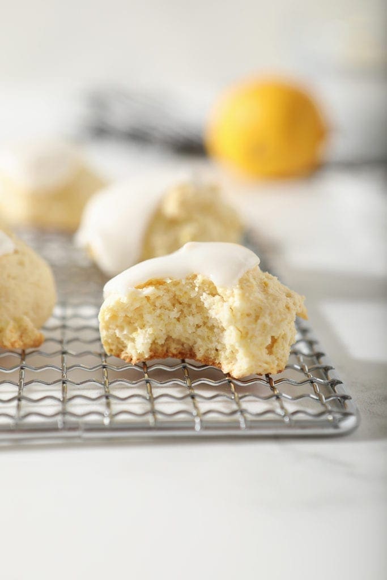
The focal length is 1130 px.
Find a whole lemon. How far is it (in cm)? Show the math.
Location: (267, 129)
Endpoints: (208, 123), (323, 137)
Size in pixels = √((323 - 208)² + (137 - 123)²) = 116 px
Physical size ≈ 6.1 cm
Depth = focal length · physical size / size in pixels = 1130 · 6.1 / 116 = 59.4 cm
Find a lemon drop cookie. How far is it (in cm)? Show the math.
Location: (201, 311)
Endpoints: (102, 305), (305, 316)
Size in pixels = √((305 - 102)² + (316 - 305)²) = 203 px
Physical size ≈ 6.6 cm
Depth = focal length · physical size / size in pixels = 1130 · 6.6 / 203 = 36.7 cm
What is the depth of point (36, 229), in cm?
50.8
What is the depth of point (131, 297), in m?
0.370
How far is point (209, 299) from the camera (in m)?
0.369
